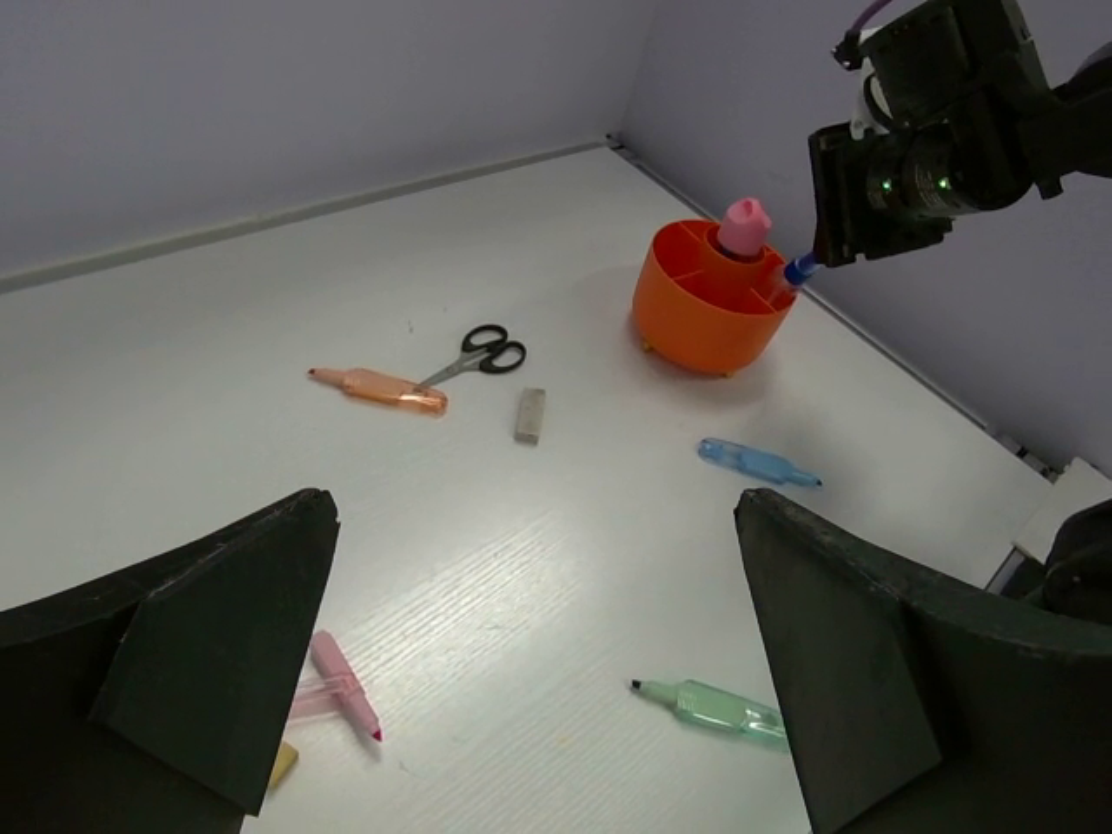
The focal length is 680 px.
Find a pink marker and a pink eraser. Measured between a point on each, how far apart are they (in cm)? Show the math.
Pink marker: pixel (337, 694), depth ~ 40.5 cm
Pink eraser: pixel (742, 233), depth ~ 59.6 cm
Offset in the image plane ~ 44.2 cm
Depth offset = 59.6 - 40.5 = 19.1 cm
Straight-line distance = sqrt(offset in the image plane**2 + depth offset**2) = sqrt(44.2**2 + 19.1**2) = 48.2 cm
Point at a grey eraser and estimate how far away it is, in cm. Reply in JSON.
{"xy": [530, 409], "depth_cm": 59.0}
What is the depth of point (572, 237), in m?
0.781
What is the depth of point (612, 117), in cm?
97.1
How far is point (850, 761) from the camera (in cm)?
9.5
